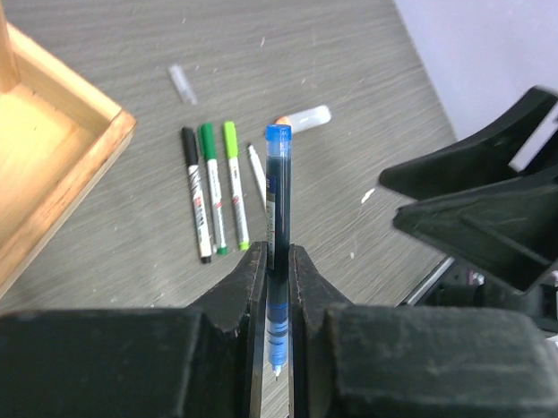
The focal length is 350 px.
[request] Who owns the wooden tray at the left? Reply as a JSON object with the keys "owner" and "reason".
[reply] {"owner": null, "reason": "The photo doesn't show who the wooden tray belongs to."}
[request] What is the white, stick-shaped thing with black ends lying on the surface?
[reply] It's a marker pen with a black cap.
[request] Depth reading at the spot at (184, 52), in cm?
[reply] Somewhere near 38.9 cm.
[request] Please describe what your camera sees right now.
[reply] I see a grey wood-look surface with a few pens and markers lying on it and part of a light wooden tray at the left. My black gripper fingers are holding a blue pen upright in the middle of the view. Another dark, pointed gripper-like object reaches in from the right.
